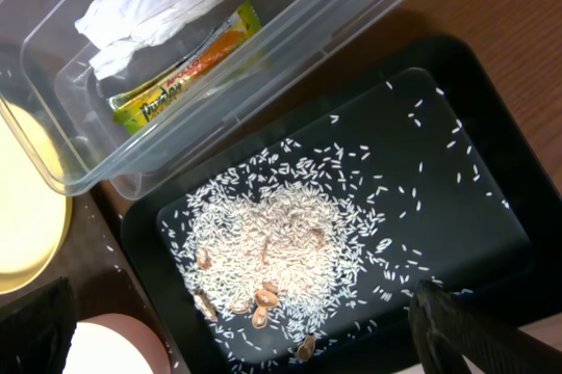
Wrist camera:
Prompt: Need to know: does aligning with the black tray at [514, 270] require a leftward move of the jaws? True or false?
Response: false

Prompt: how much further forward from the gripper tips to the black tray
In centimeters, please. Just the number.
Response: 11.7

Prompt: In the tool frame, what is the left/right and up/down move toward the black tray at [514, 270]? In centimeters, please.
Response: right by 19.1 and down by 8.0

